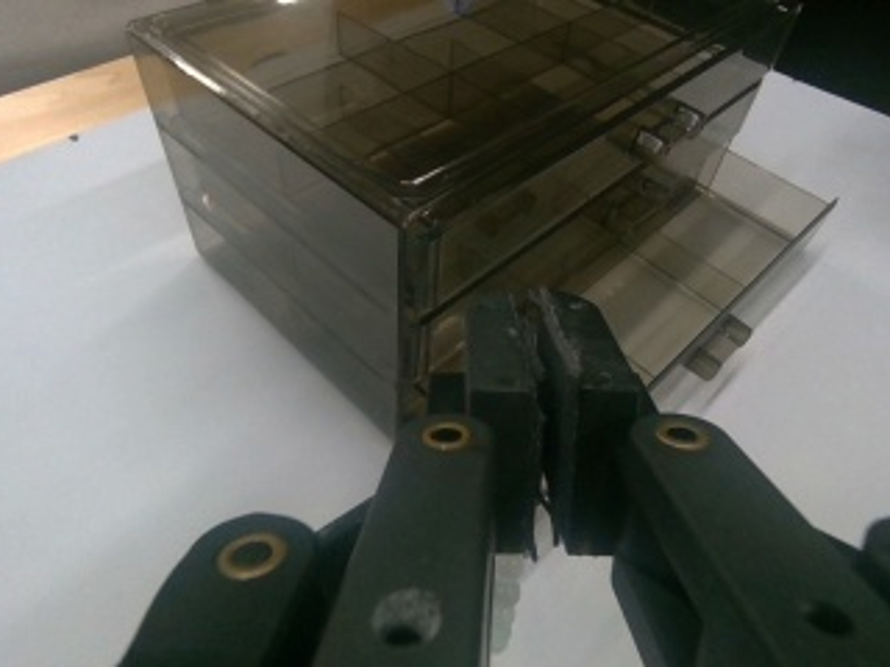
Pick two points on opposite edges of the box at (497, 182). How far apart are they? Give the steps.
Real size ≈ 24.8 cm
Edges: (194, 233), (726, 145)
Apparent size = √((726 - 194)² + (233 - 145)²) = 539 px
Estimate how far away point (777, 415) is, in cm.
24.2
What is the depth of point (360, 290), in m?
0.173
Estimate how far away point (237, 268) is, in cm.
24.1
